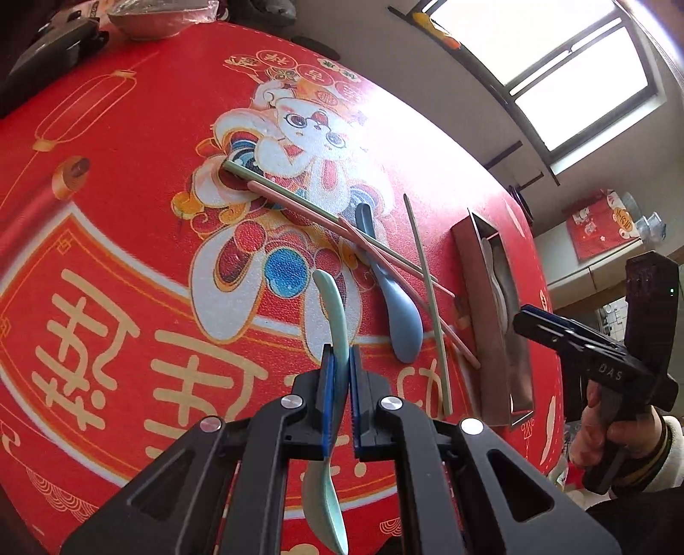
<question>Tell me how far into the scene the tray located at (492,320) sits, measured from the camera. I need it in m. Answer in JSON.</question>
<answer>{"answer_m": 0.264}</answer>
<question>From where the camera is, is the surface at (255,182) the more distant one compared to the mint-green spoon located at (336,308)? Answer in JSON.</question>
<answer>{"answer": true}</answer>
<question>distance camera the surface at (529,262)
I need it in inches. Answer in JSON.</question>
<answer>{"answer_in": 21.4}</answer>
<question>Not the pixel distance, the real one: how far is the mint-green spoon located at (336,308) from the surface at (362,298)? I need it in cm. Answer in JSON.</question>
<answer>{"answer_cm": 9.9}</answer>
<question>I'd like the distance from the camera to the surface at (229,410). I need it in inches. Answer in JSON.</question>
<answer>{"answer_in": 5.3}</answer>
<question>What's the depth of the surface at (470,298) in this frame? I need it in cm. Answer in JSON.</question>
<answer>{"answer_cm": 30.2}</answer>
